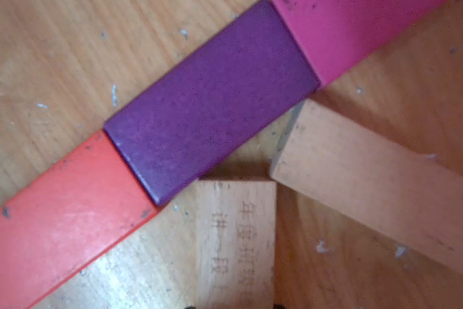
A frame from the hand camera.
To widen the gap between the purple block at (246, 77) and the orange block at (85, 205) by nudging only the orange block at (85, 205), which side of the orange block at (85, 205) do you touch, right or left, in the camera's view? -> right
Seen from the reverse side of a transparent slide of this photo, which side of the purple block at (246, 77) is the orange block at (85, 205) on: left or right? -> right
